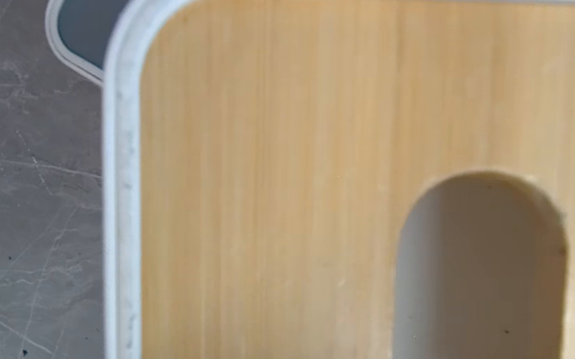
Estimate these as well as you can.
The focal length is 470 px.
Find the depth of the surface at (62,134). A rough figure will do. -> 269 mm
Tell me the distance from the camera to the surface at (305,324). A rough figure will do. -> 75 mm
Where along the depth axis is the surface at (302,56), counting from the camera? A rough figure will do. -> 78 mm
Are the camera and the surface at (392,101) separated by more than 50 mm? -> yep
